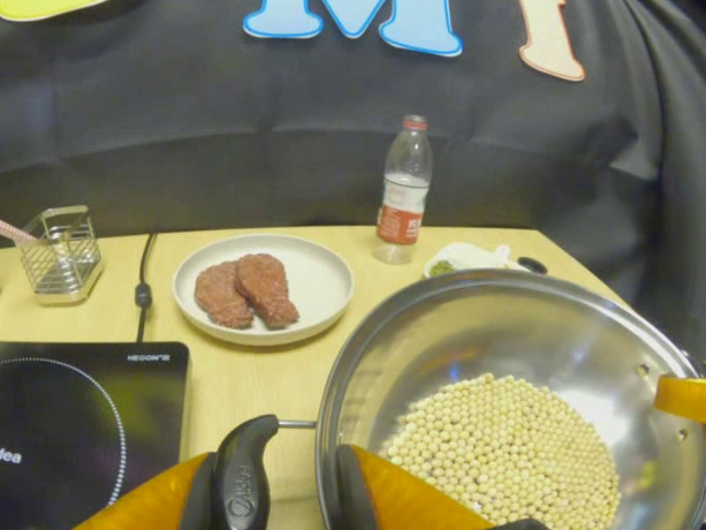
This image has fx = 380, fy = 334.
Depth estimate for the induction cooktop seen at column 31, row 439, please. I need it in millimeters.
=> Around 150 mm.
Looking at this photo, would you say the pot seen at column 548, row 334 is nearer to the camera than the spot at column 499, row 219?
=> Yes.
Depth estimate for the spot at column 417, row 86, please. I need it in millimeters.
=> Around 556 mm.
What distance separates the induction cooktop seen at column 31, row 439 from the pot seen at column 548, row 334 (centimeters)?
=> Around 39.6 cm.
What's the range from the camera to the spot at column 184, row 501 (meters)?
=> Around 0.083 m.
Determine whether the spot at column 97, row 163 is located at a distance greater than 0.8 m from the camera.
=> No.
